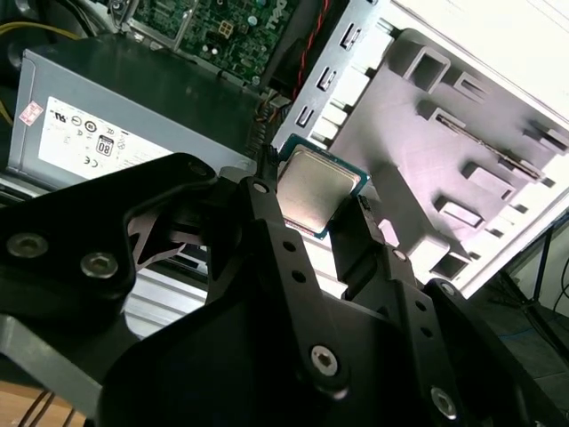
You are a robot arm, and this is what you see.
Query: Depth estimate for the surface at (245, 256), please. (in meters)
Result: 0.092 meters or so.
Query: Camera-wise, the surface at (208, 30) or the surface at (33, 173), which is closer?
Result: Closer: the surface at (33, 173)
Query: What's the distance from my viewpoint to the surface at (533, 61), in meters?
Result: About 0.327 meters from the camera.
